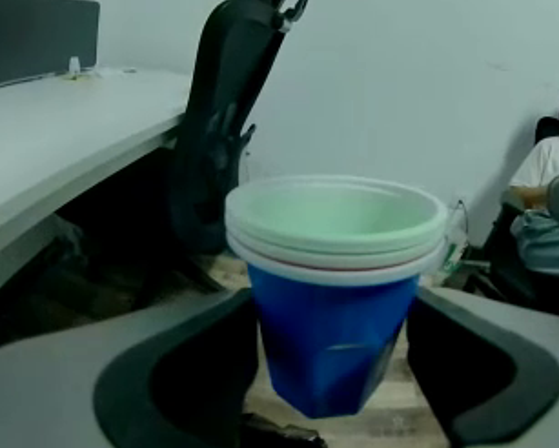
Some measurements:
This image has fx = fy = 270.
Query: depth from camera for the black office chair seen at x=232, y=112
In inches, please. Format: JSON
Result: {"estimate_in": 31.1}
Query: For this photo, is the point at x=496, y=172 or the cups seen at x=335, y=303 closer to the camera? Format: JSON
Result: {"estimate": "cups seen at x=335, y=303"}
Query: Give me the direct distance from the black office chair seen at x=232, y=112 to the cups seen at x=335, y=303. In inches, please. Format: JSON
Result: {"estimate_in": 31.8}
